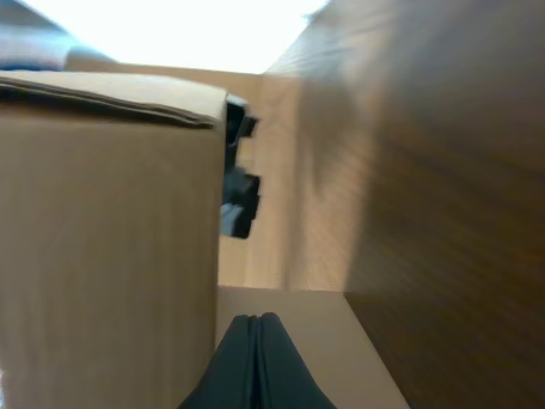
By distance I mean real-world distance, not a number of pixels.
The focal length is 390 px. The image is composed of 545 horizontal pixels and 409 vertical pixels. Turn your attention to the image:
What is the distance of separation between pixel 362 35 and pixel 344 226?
14.5cm

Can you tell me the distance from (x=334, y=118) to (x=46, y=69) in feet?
2.869

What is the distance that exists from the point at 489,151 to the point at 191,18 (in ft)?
1.573

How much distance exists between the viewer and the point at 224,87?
97.6 cm

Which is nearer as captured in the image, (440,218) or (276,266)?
(440,218)

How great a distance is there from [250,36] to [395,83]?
429 mm

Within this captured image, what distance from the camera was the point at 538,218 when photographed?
0.408 ft

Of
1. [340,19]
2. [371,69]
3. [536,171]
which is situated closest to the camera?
[536,171]

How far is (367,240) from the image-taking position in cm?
25.8

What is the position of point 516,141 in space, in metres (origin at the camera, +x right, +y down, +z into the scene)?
(0.083, -0.021, 0.134)

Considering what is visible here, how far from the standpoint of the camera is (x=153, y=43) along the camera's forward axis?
27.97 inches

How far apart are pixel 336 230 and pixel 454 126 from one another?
16.3cm

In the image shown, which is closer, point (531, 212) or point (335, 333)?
point (531, 212)

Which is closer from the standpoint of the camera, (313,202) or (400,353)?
(400,353)

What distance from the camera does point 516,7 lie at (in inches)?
5.44

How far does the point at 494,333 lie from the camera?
0.141 m

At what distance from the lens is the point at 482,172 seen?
0.496 ft

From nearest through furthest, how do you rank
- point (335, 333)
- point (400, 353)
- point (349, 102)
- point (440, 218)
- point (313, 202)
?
point (440, 218), point (400, 353), point (335, 333), point (349, 102), point (313, 202)

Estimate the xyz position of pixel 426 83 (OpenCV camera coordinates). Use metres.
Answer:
(0.077, -0.061, 0.197)

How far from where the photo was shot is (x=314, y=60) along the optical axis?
1.413ft

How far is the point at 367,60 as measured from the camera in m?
0.276

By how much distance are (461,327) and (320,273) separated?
0.663 ft

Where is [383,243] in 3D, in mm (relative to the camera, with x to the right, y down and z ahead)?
(65, 23, 233)
